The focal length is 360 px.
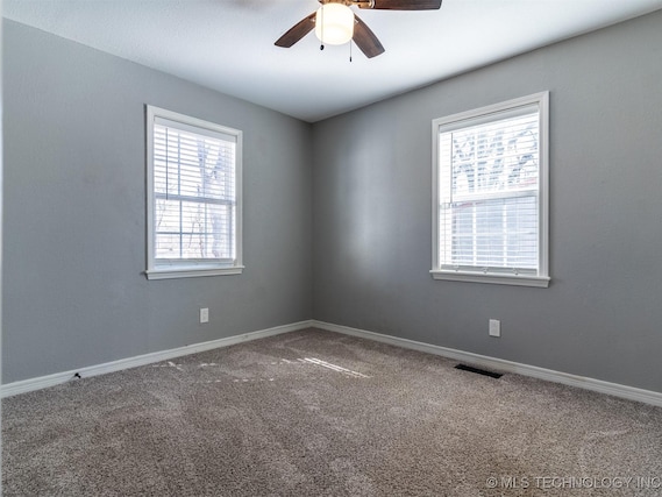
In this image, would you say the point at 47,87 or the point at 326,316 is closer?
the point at 47,87

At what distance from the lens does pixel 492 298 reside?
2956 mm

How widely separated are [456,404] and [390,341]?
1.37 m

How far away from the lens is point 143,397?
7.64ft

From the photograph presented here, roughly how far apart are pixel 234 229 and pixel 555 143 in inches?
113

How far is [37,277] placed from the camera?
7.98 ft

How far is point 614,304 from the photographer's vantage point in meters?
2.40

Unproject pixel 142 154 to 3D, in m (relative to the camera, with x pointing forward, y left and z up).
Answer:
(2.94, 1.57, 0.78)

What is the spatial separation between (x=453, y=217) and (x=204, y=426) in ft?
8.28

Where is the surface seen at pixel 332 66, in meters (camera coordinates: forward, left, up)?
(2.99, -0.01, 1.52)

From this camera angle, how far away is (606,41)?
2.43 m

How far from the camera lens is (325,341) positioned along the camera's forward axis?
370cm

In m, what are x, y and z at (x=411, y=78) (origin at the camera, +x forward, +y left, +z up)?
(3.20, -0.72, 1.52)

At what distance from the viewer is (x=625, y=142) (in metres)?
2.36

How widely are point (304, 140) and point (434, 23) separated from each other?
85.8 inches

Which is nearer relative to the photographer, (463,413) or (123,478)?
(123,478)

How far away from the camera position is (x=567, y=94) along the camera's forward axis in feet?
8.47

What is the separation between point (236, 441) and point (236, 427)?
14cm

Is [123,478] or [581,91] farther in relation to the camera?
[581,91]

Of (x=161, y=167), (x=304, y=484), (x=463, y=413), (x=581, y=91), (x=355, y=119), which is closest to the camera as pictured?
(x=304, y=484)

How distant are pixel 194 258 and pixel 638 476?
329 centimetres

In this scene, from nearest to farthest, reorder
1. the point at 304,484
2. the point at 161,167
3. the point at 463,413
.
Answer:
1. the point at 304,484
2. the point at 463,413
3. the point at 161,167

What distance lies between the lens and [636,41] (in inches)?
91.4
